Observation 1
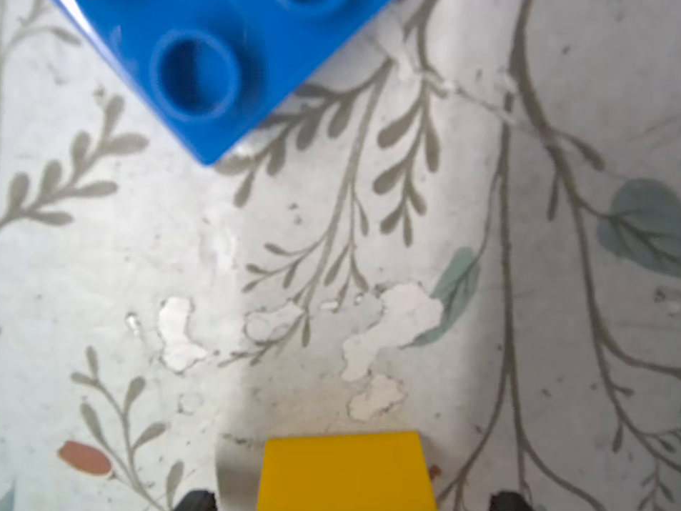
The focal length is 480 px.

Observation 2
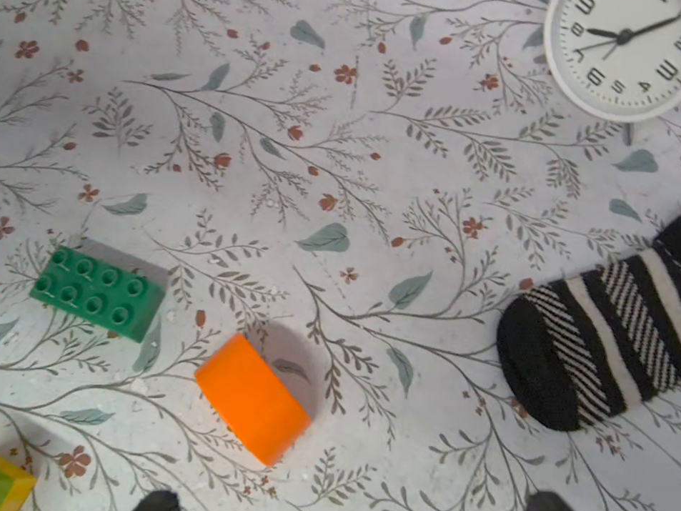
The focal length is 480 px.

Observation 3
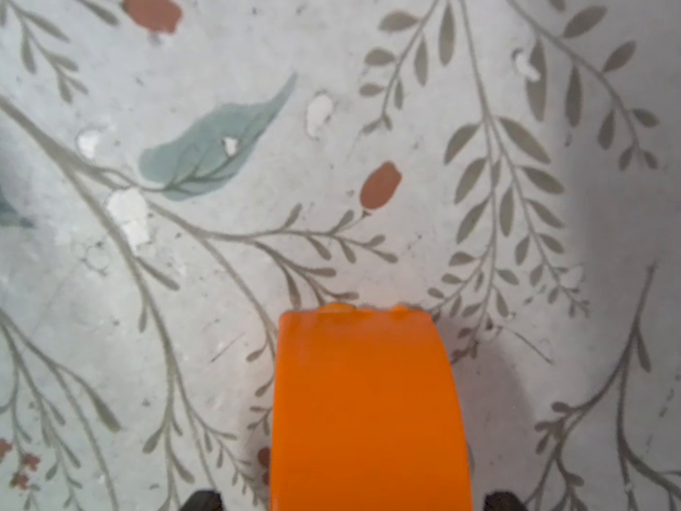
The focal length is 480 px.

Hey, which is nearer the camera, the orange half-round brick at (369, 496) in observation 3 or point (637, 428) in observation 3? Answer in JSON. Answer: {"estimate": "orange half-round brick at (369, 496) in observation 3"}
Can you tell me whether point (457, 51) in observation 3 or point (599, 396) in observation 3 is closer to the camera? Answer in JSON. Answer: {"estimate": "point (457, 51) in observation 3"}
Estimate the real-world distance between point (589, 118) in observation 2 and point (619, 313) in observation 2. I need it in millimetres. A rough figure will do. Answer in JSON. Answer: {"estimate_mm": 139}
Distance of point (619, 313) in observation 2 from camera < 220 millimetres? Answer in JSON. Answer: {"estimate": false}
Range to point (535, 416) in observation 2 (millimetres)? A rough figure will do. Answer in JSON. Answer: {"estimate_mm": 273}
